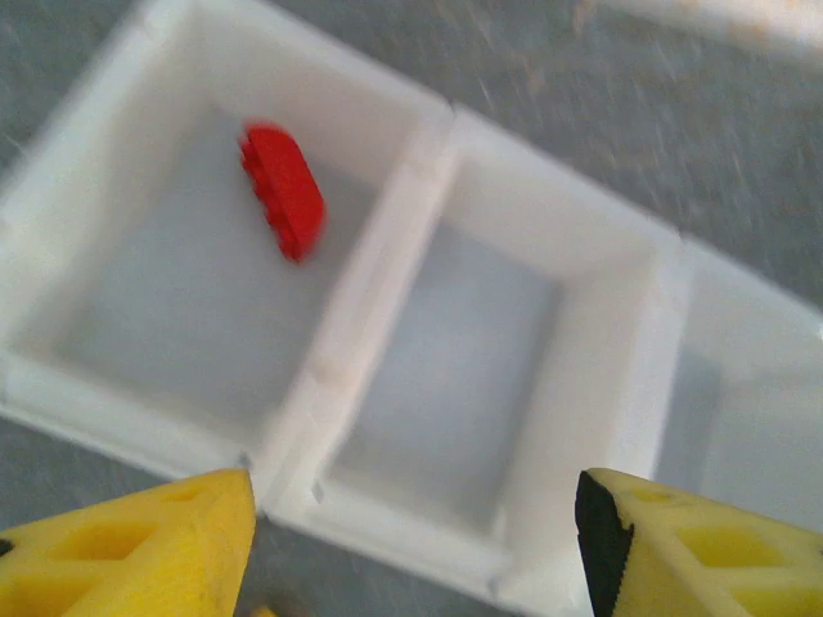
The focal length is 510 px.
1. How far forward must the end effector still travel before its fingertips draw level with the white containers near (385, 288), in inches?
4.0 in
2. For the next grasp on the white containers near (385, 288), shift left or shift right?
Left
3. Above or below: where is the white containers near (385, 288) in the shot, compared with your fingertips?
Above
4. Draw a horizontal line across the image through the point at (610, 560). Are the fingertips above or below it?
Above
